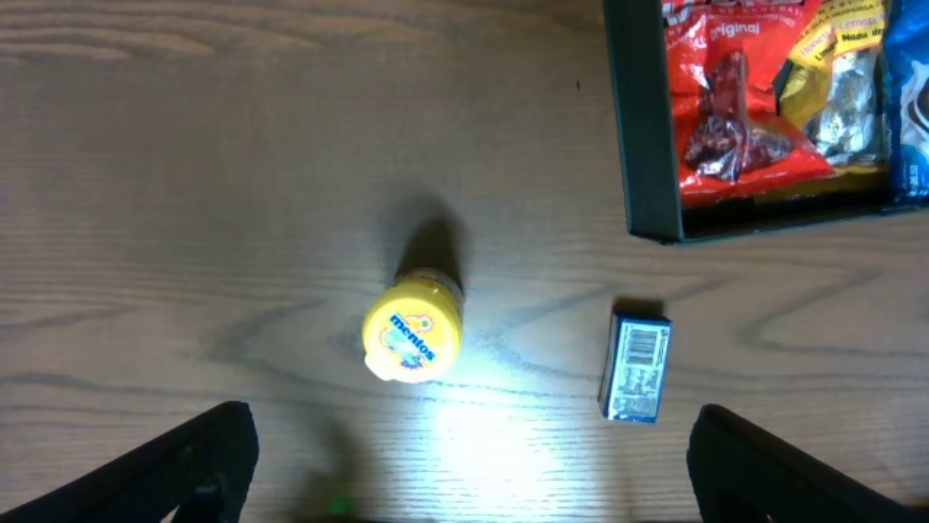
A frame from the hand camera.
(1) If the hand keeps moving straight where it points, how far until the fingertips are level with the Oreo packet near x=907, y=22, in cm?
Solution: That'd be 21.8cm.
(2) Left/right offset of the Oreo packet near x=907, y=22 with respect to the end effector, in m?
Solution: 0.240m to the right, approximately.
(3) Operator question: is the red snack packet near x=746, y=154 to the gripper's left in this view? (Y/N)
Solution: N
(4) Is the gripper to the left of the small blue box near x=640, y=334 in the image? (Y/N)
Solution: Y
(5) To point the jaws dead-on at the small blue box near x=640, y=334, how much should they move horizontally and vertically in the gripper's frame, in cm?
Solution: Move 12.2cm to the right and 11.9cm down.
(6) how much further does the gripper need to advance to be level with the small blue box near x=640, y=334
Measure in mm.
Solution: 204mm more.
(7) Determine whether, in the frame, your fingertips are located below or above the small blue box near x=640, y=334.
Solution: The fingertips appear below the small blue box near x=640, y=334 in the frame.
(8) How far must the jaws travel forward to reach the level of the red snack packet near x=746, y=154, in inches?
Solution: Something like 8.4in.
